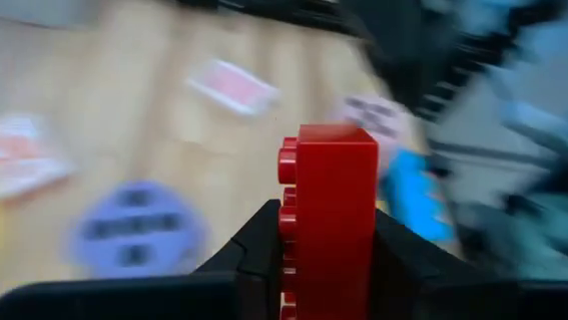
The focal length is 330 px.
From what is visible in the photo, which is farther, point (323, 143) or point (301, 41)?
point (301, 41)

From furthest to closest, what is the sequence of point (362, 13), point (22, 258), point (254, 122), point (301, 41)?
point (301, 41) → point (254, 122) → point (22, 258) → point (362, 13)

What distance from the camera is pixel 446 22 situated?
179 millimetres

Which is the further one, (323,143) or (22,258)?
(22,258)

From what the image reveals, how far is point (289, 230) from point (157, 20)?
0.527 meters

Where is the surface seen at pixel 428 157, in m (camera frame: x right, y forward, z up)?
(0.209, 0.462, 0.003)

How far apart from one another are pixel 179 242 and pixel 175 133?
0.184 meters

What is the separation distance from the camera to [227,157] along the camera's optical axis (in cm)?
39.5

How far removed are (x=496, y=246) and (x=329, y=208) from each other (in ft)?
1.206

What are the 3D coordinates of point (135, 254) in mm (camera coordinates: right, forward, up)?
(-107, 237, -68)

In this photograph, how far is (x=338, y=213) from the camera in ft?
0.262

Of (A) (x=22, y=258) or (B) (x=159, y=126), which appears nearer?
(A) (x=22, y=258)

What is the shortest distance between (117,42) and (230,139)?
0.226m

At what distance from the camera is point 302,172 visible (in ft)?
0.259

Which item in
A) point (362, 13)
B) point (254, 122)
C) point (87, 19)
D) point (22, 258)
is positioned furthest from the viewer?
point (87, 19)

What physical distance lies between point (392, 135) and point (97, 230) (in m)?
0.300

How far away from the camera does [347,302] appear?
0.275 ft

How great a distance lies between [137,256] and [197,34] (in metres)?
0.384

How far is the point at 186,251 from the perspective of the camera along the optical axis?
0.833ft

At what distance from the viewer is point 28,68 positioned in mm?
404

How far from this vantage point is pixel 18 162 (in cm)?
31.7

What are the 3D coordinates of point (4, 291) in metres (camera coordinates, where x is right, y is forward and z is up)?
(-0.230, 0.272, -0.108)

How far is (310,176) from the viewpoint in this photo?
7.9 cm
